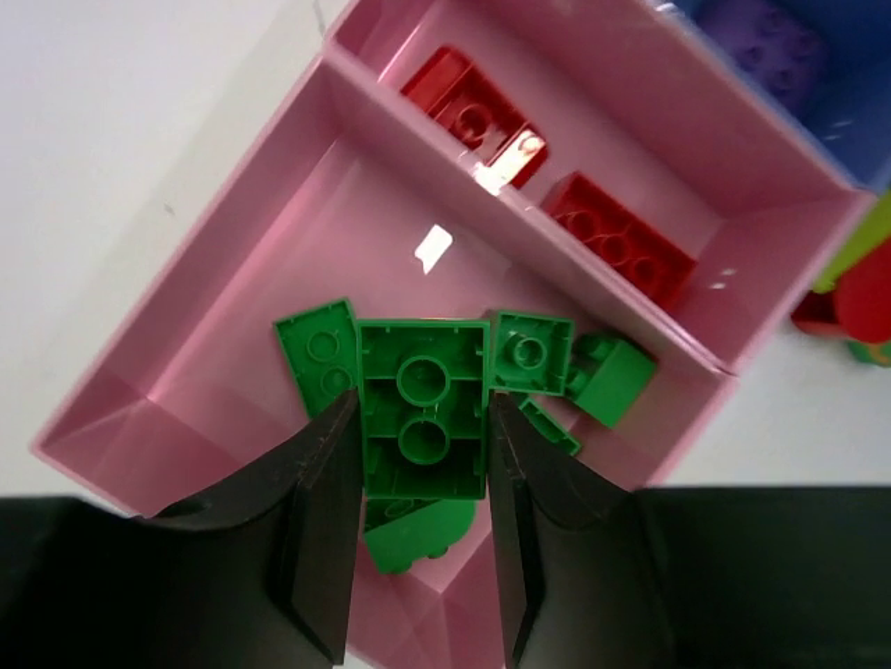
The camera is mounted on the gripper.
Can you say whether the gripper must move left to come in line with the purple lego at (769, 42), which is not moving? Write 1 for yes and 0 for no.
0
Which is true of the green lego at (425, 383) compared with the purple lego at (769, 42): it is farther from the camera, or it is closer to the camera?
closer
Would the green brick at (531, 358) need to be moved right to sit directly in line with the unmoving gripper? Write 1 for yes and 0 for no.
0
To bring the green lego at (425, 383) to the purple lego at (769, 42), is the motion to the right or to the left in the image?
right
On screen, is the green brick at (531, 358) positioned down or up compared with the purple lego at (769, 42)?
down
Which is true of the green lego at (425, 383) compared with the green brick at (531, 358): it is farther from the camera, or it is closer to the camera?
closer
quick one: in the image, would the green lego at (425, 383) go down or up to get to the purple lego at (769, 42)?
up
